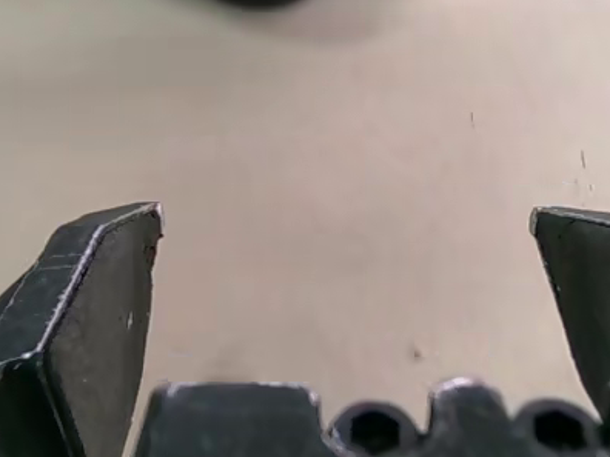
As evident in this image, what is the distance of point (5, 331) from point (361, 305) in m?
0.099

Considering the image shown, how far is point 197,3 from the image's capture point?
21.1cm

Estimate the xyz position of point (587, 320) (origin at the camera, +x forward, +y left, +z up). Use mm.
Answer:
(89, -42, -13)

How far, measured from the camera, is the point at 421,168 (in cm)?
18.9

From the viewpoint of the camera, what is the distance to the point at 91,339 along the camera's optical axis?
6.9 cm

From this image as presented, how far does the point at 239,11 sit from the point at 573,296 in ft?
0.534

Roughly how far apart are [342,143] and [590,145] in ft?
0.315

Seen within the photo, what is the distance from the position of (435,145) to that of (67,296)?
152mm

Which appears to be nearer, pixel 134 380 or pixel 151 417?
pixel 151 417

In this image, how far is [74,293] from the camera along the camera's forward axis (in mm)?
67

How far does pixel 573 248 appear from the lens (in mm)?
93

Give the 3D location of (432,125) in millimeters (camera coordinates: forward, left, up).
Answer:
(203, -43, 35)

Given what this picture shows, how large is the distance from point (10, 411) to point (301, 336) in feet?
0.285

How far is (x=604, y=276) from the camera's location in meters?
0.084

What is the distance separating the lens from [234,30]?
208 mm

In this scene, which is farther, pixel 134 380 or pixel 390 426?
pixel 134 380

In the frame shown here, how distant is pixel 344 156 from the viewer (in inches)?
7.29

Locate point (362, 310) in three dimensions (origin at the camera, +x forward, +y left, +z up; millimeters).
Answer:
(150, -14, -20)

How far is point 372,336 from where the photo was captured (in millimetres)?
146
